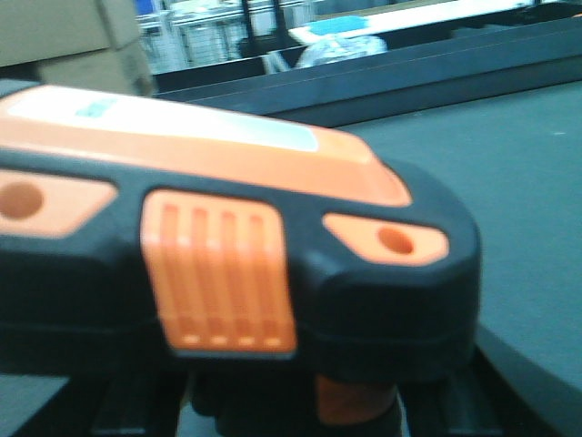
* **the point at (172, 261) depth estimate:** 60 mm
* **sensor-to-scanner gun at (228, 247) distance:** 62 mm
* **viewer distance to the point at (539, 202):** 442 mm
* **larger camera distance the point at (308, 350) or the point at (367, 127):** The point at (367, 127)
